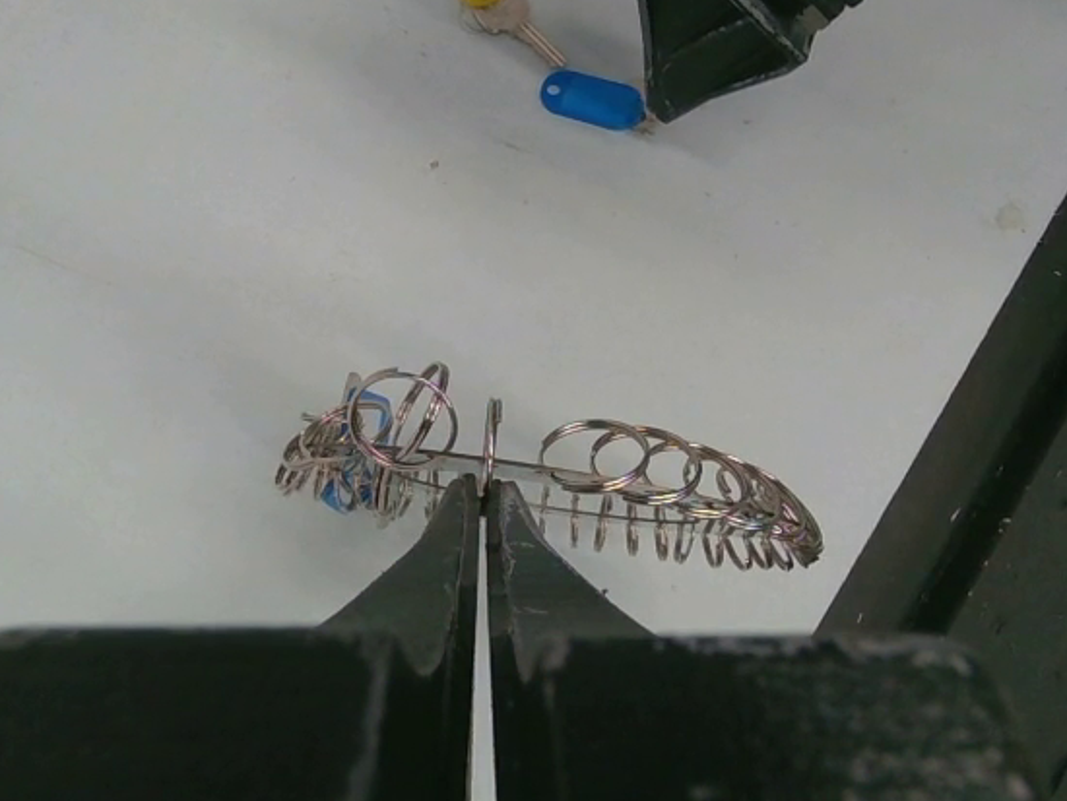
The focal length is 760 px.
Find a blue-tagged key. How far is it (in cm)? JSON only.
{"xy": [577, 96], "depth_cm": 34.5}
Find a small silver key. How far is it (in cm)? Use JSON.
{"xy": [509, 14], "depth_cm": 35.8}
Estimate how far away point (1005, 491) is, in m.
0.315
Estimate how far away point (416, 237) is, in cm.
34.5
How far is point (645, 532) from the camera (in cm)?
31.7
